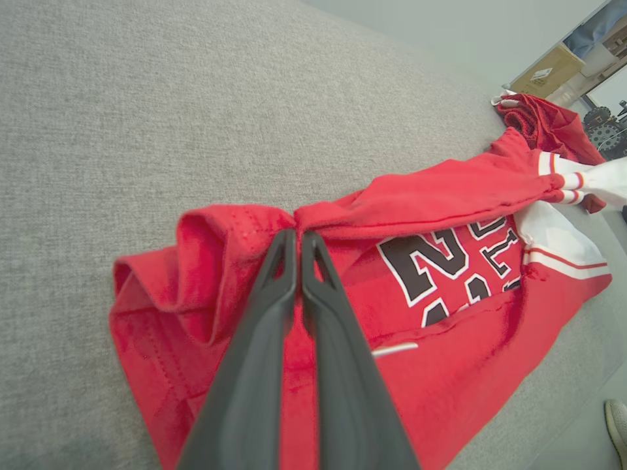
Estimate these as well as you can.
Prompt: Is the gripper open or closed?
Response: The gripper is closed, or very nearly so, with its fingertips together.

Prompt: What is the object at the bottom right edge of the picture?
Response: It looks like part of a light-coloured shoe.

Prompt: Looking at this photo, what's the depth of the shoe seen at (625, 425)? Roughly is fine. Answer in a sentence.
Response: The shoe seen at (625, 425) lies at roughly 80 cm from the camera.

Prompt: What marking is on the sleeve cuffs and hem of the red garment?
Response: Red and white stripes

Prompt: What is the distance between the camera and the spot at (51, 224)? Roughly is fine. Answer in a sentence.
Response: The picture puts the spot at (51, 224) at a depth of 11 cm.

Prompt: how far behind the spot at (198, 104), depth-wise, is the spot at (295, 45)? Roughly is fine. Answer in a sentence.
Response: The spot at (295, 45) is farther from the camera than the spot at (198, 104) by 8 cm.

